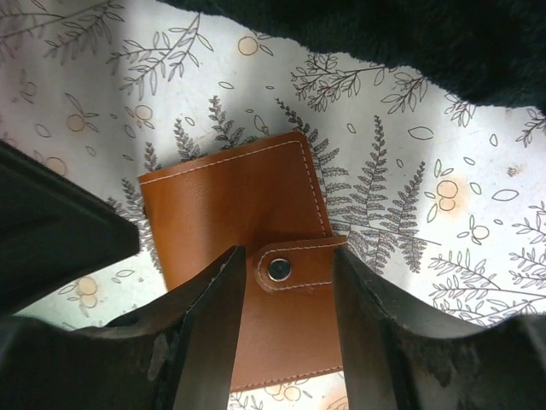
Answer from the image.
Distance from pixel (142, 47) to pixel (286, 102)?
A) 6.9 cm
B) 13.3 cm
A

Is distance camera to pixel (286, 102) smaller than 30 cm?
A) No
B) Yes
B

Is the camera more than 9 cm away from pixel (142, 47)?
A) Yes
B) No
A

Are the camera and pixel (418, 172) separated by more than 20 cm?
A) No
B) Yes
A

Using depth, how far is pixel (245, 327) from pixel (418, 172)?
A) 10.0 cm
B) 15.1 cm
A

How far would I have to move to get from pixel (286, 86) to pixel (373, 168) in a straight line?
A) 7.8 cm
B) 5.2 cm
B

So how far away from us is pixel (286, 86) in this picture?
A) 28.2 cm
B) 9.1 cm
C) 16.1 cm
C

